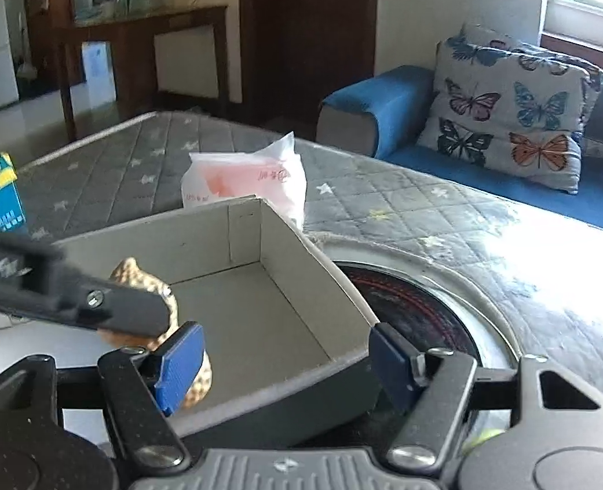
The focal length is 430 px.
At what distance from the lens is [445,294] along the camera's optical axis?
0.39 metres

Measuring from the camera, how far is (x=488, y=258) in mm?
426

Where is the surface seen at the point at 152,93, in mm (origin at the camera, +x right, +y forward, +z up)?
(-1105, 2925, 1119)

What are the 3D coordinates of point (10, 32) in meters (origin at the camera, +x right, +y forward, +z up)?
(-3.305, 3.611, 2.384)

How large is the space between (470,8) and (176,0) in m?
1.86

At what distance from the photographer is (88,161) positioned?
0.62 m

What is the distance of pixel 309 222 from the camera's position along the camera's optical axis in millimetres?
478

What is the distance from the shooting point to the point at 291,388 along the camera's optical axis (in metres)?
0.22

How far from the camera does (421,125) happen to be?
1543 mm

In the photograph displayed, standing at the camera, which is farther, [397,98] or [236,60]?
[236,60]

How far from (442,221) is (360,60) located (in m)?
1.93

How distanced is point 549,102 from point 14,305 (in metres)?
1.61

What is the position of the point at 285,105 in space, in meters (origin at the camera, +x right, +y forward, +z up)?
(-0.094, 2.565, 0.862)

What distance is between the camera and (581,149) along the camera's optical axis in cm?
131.4

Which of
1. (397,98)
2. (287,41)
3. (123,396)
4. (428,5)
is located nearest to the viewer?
(123,396)

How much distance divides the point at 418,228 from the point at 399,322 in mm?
151

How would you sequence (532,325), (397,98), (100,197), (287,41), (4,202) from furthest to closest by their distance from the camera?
(287,41) > (397,98) > (100,197) > (4,202) > (532,325)

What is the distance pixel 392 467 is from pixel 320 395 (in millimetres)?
190

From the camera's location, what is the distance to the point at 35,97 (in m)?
3.77

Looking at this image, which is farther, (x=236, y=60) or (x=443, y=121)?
(x=236, y=60)

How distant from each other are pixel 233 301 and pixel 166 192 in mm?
231

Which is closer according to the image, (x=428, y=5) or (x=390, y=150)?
(x=390, y=150)

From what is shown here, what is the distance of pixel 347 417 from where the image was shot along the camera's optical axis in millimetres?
278
